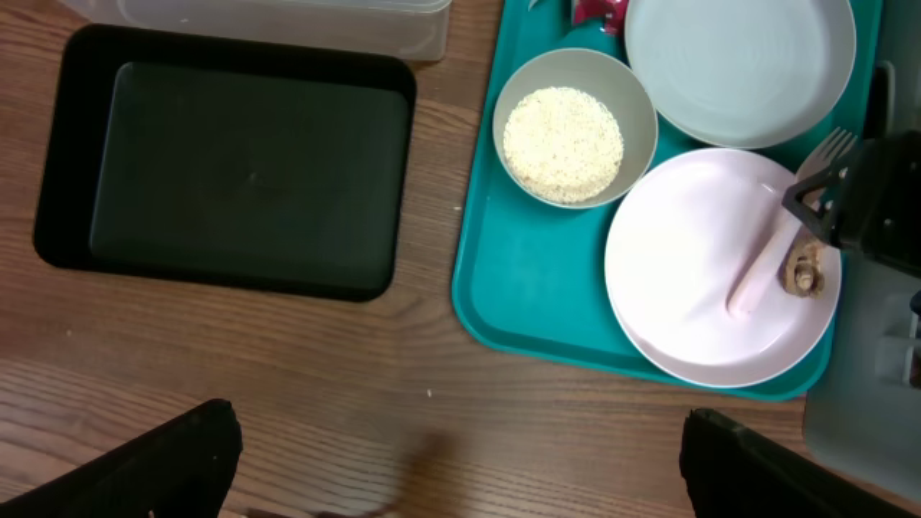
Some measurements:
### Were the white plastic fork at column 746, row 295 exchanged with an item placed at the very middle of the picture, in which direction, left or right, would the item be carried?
Right.

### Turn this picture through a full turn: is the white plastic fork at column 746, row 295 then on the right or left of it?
Right.

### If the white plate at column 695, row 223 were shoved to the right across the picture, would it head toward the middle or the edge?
The edge.

